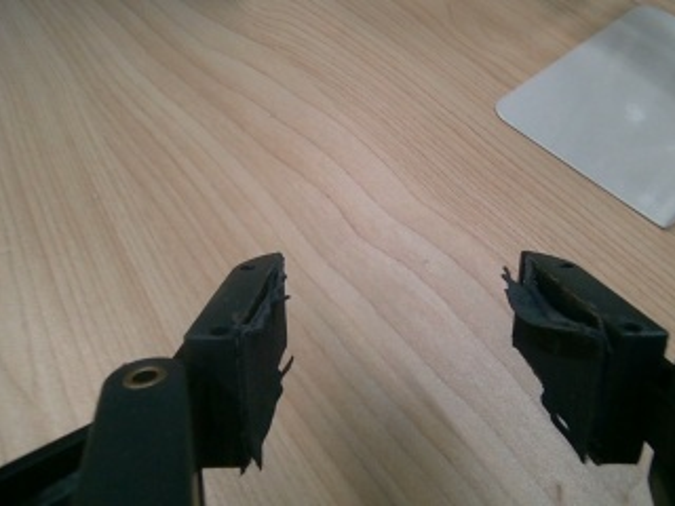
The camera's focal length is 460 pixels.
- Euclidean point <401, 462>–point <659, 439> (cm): 7.1
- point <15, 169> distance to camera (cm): 17.6
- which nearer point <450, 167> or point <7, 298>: point <7, 298>
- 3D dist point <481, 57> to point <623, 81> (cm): 6.6
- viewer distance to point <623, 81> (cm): 20.5
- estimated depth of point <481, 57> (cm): 21.4
